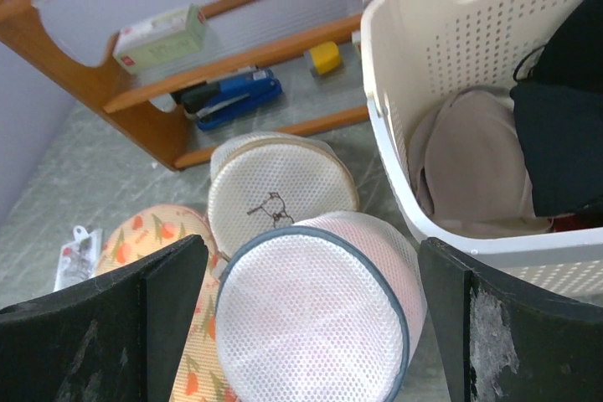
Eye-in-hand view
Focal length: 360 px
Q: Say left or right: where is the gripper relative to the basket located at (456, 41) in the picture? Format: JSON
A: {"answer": "left"}
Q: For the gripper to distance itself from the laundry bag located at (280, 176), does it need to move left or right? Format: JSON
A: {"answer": "right"}
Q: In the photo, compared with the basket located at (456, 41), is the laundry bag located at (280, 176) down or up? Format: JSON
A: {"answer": "down"}
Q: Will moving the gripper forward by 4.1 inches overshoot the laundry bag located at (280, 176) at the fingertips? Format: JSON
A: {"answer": false}
